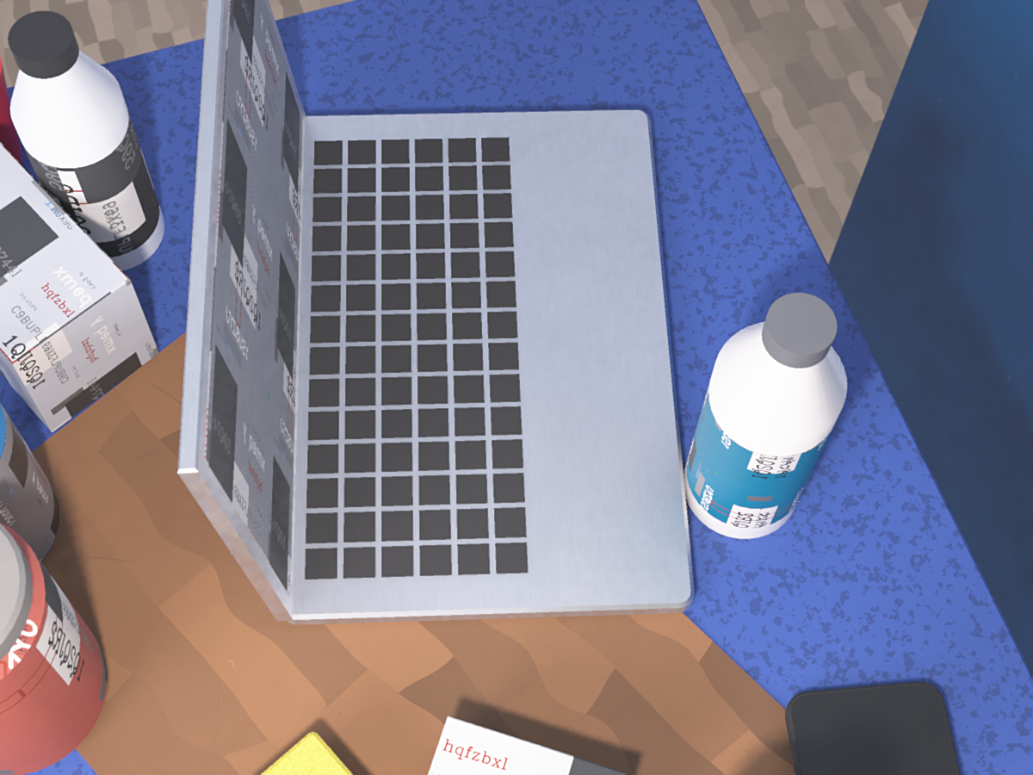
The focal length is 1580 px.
Report the depth value at the laptop at <428, 354>. (in inches) Number only.
Answer: 33.1
Camera distance of the bottle at <765, 418> (inches)? Number only.
Answer: 27.6
Estimate the distance between the camera and the spot at pixel <417, 178>. (in inches) Number only.
Answer: 35.1
Estimate how far from the lens the spot at pixel <674, 650> is. (in inches) Number only.
Answer: 30.9
Are the camera and the spot at pixel <429, 145> less than 20 inches apart? Answer yes or no.
Answer: no
What is the depth value of the spot at pixel <673, 740> (inches)? Number only.
Answer: 30.1
